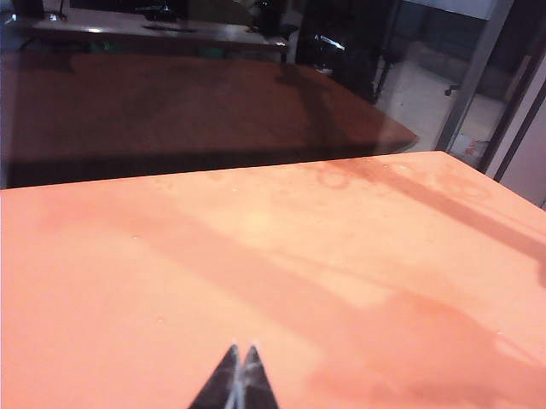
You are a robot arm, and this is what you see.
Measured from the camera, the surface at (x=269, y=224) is 0.437 m away.
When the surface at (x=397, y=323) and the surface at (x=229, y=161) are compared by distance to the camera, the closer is the surface at (x=397, y=323).
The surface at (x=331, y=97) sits 0.885 m from the camera.
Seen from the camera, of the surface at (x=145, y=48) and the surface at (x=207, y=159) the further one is the surface at (x=145, y=48).
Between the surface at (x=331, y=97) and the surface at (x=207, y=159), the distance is 0.434 m.
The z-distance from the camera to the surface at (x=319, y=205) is 0.489 m.
